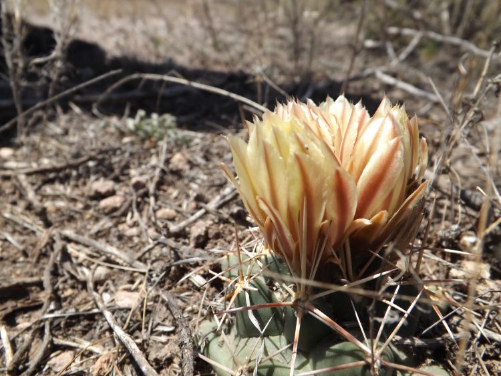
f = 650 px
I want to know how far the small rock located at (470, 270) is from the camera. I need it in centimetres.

~23.7 cm

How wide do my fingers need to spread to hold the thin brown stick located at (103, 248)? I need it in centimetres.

~0.3 cm

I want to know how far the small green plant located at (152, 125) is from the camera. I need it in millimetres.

~336 mm

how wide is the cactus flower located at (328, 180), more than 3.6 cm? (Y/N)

Y

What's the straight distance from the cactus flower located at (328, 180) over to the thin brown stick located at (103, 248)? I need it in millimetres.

~124 mm

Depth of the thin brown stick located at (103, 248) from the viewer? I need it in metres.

~0.260 m

